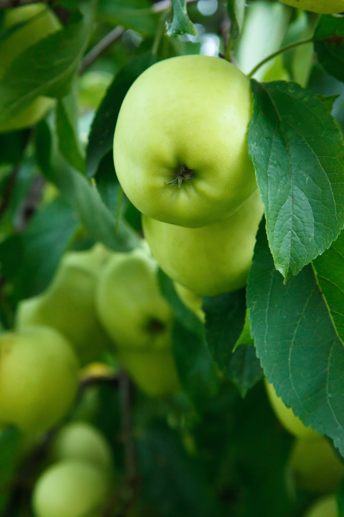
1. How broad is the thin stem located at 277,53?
Roughly 2mm
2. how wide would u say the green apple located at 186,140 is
Roughly 67mm
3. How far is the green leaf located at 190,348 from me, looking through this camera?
Roughly 450mm
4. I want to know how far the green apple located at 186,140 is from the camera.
Roughly 286mm
